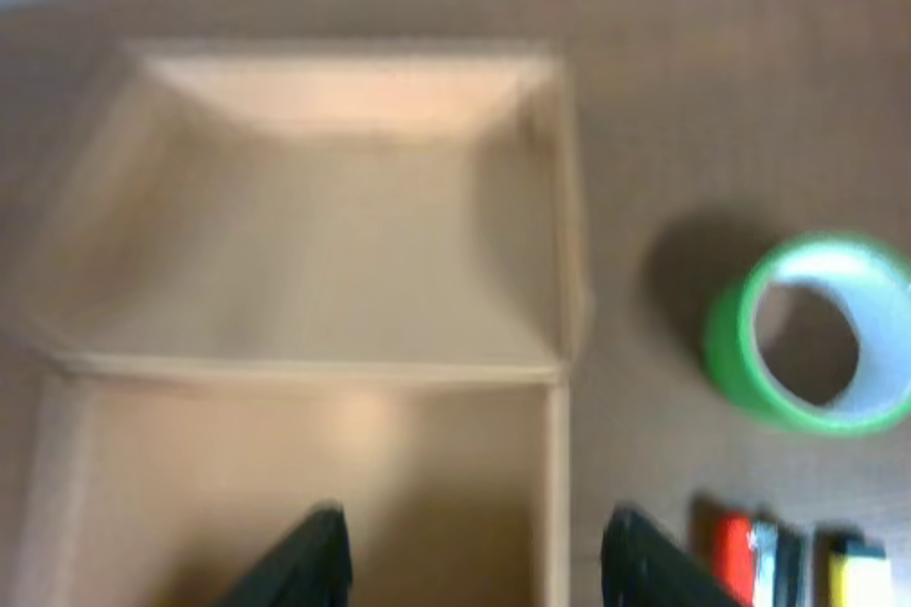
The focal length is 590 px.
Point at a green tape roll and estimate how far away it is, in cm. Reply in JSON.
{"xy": [836, 263], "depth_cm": 28.8}
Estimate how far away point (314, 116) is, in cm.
27.7
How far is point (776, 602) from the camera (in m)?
0.281
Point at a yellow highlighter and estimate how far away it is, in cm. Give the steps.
Location: (861, 566)
Edges: (830, 592), (890, 592)
Span in the image = 890 - 830 = 60 px
True span ≈ 2.8 cm
Depth = focal length · true span / span in the image = 590 · 2.8 / 60 = 27.5 cm
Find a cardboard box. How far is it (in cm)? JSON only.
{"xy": [296, 287], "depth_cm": 24.7}
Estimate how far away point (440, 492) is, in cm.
31.5
